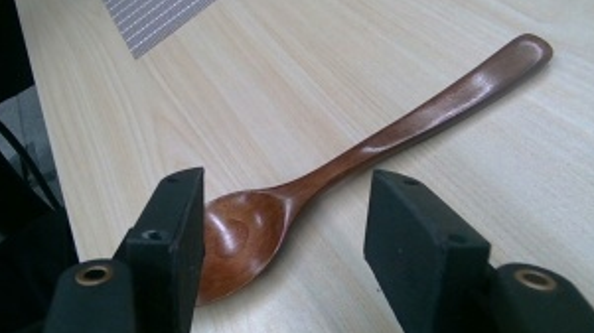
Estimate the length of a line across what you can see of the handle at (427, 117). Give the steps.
Actual span ≈ 11.3 cm
Endpoints: (292, 202), (546, 43)
Apparent span = √((546 - 292)² + (202 - 43)²) = 300 px
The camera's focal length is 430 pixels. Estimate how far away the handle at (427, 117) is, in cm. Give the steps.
Distance = focal length × actual span / apparent span = 430 × 11.3 / 300 = 16.2 cm
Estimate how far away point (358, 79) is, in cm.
19.8
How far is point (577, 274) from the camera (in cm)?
12.8
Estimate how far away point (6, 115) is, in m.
1.64
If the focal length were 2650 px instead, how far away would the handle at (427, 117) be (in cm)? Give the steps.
Distance = focal length × actual span / apparent span = 2650 × 11.3 / 300 = 99.8 cm
